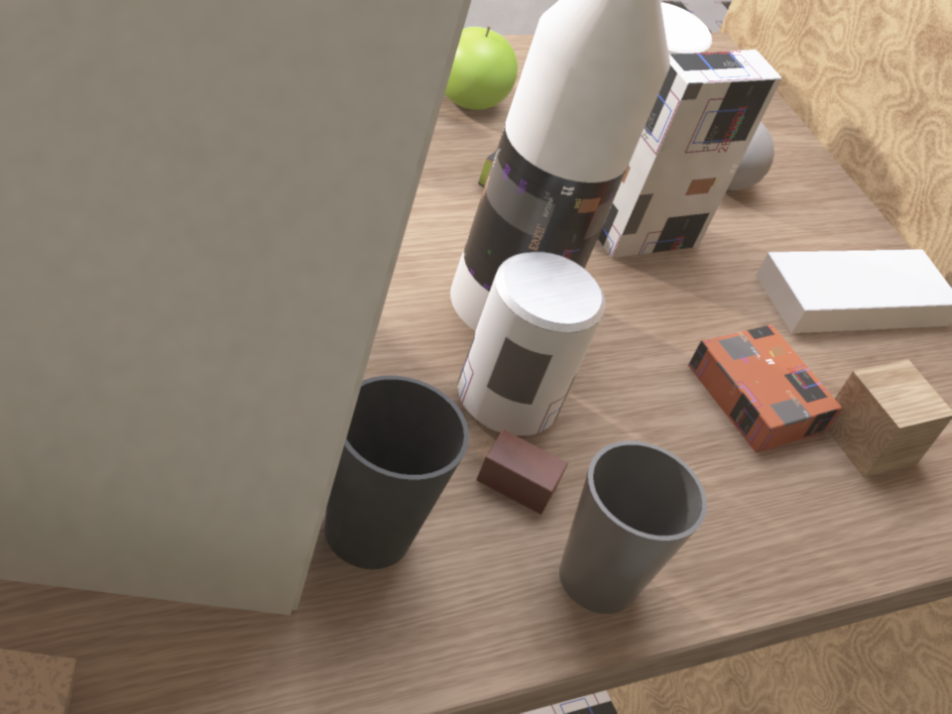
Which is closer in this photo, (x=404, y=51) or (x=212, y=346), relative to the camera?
(x=404, y=51)

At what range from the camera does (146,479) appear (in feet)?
2.191

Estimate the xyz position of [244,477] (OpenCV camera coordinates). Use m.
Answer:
(-0.118, 0.061, 0.669)

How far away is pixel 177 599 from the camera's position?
2.440 feet

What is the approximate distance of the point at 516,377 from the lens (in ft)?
2.812

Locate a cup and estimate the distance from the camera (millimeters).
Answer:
(643,503), 818 millimeters

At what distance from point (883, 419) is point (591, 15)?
0.362 meters

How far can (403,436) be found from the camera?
793 mm

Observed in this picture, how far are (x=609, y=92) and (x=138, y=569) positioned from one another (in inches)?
15.63

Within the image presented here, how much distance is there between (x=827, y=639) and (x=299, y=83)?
1033 mm

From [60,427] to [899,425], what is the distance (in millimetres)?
576

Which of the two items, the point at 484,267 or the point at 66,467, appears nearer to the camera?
the point at 66,467

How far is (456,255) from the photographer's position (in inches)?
40.12

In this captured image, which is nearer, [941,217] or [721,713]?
[941,217]

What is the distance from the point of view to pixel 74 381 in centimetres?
61.6

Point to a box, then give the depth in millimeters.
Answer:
[688,151], 1006 millimeters

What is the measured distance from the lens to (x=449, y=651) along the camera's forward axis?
2.520 feet

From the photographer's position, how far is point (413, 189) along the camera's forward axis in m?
0.545

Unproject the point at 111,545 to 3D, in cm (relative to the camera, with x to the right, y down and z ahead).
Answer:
(-19.6, 10.2, 70.7)
